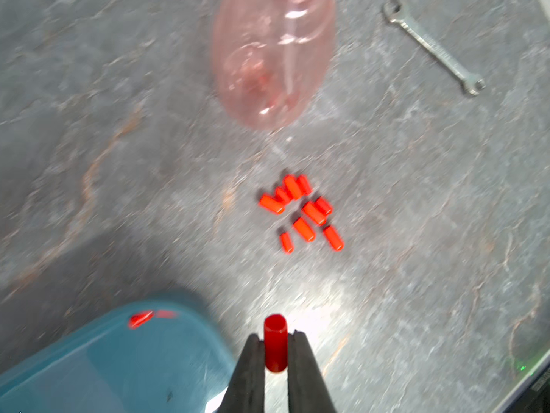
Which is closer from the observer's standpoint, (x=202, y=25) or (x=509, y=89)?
(x=202, y=25)

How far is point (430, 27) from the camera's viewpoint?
0.892ft

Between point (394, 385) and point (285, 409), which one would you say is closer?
point (285, 409)

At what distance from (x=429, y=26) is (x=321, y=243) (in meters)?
0.246

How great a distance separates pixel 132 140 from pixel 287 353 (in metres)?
0.199

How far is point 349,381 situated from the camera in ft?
0.798

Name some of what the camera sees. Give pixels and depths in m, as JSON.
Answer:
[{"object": "table", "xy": [318, 323], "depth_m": 0.238}]

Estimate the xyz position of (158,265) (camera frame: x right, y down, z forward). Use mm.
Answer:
(-98, 46, 211)

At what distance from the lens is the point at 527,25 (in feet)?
0.987

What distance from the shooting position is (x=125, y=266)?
206mm

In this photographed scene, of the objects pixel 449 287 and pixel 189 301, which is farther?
pixel 449 287

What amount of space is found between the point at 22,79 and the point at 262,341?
0.259 metres

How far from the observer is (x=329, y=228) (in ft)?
0.766

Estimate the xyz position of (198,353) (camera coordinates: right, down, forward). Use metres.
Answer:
(-0.064, 0.116, 0.213)

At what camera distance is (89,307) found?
0.658ft

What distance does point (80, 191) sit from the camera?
7.92 inches

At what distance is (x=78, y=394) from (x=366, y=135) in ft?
1.057

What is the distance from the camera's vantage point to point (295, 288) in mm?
234
